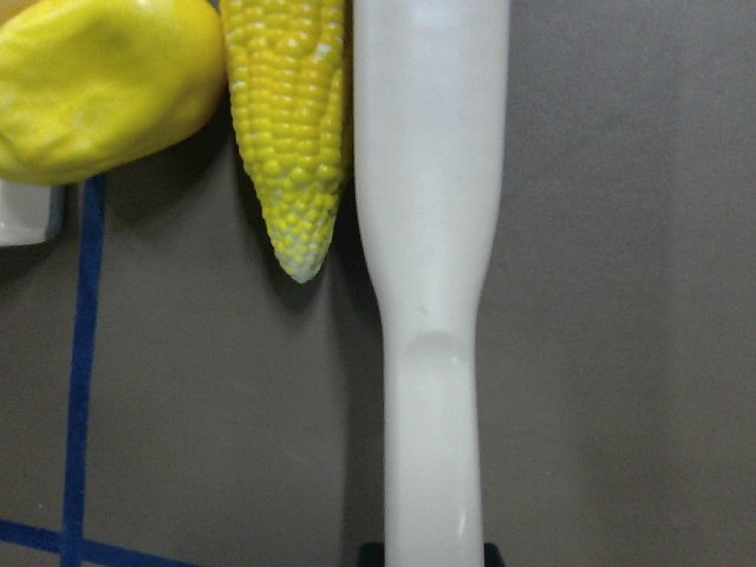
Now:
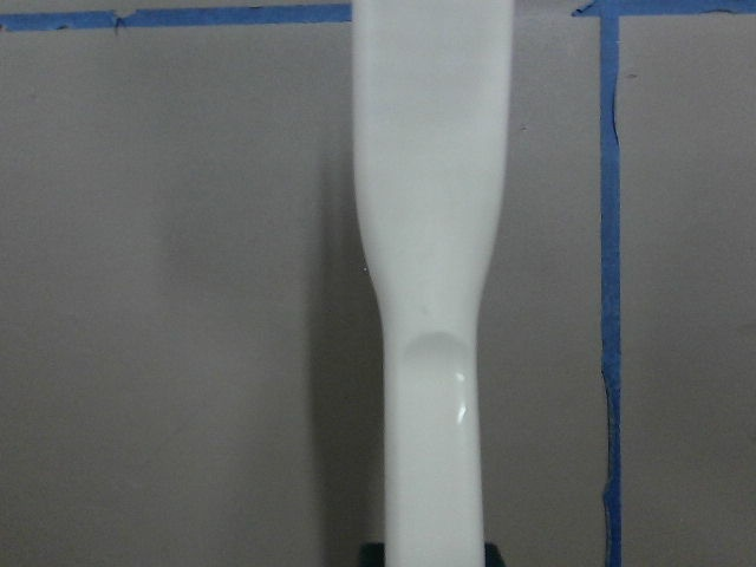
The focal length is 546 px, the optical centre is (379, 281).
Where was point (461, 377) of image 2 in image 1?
moved
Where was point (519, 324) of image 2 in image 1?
out of view
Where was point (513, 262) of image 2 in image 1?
out of view
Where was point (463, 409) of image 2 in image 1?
moved
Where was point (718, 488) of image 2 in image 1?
out of view
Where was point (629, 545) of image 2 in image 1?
out of view
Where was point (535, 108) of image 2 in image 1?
out of view
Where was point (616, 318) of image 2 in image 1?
out of view
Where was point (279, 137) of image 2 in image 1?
out of view
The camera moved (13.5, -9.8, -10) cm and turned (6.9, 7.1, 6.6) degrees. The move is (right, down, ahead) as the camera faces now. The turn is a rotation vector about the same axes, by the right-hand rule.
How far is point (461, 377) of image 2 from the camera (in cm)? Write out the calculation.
Match in image 1: it moved, so can't triangulate
Depth by eye ≈ 15.1 cm
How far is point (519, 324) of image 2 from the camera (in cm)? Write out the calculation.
Match in image 1: out of view, so can't triangulate
Depth by eye ≈ 29.2 cm
